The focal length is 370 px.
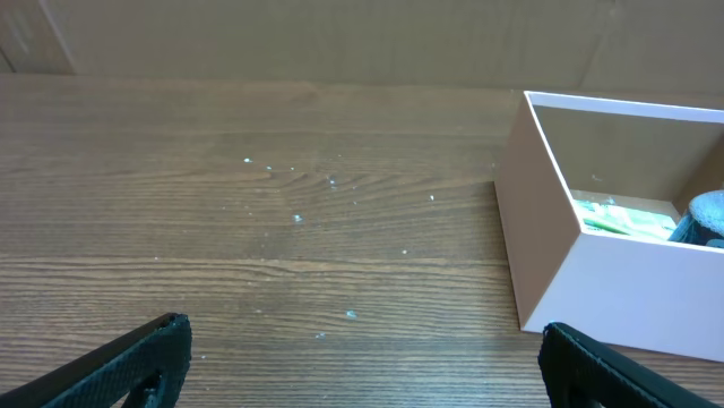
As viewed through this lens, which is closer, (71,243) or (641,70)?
(71,243)

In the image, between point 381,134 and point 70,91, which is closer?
point 381,134

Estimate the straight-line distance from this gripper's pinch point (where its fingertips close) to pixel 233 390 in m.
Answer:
0.17

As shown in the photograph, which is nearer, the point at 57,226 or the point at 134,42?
the point at 57,226

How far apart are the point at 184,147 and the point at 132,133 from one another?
0.08m

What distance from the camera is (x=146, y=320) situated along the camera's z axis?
26.0cm

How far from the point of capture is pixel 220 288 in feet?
0.93

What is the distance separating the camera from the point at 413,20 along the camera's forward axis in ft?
1.76

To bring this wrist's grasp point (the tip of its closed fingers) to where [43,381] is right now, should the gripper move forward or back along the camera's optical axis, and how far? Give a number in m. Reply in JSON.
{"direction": "back", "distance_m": 0.035}

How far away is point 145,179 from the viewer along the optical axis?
382mm

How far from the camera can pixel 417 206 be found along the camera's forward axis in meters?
0.36

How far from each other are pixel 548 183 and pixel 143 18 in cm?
58.4

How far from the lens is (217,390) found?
0.23m

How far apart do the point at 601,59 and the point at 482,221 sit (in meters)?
0.42

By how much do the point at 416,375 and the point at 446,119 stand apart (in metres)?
0.36

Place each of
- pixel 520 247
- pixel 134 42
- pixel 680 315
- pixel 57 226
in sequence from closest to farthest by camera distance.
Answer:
pixel 680 315, pixel 520 247, pixel 57 226, pixel 134 42

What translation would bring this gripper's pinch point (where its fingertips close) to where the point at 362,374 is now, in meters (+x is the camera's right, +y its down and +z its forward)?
(0.001, 0.076, 0.142)

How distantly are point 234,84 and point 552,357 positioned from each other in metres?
0.59

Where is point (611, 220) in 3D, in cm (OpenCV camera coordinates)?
(21.3, 1.3, 31.3)

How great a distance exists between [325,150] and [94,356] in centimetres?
38.0

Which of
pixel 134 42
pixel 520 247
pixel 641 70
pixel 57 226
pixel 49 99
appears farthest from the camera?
pixel 641 70

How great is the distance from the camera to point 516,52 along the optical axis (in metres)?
0.57

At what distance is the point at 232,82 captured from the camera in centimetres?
57.9

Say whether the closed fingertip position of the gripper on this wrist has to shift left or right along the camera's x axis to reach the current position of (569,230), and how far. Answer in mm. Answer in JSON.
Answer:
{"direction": "right", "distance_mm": 125}

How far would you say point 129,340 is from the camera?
2.95 inches

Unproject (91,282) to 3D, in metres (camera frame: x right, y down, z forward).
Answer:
(-0.211, 0.060, 0.283)

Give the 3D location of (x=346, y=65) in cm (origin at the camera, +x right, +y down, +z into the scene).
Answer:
(-2.6, -22.0, 57.8)
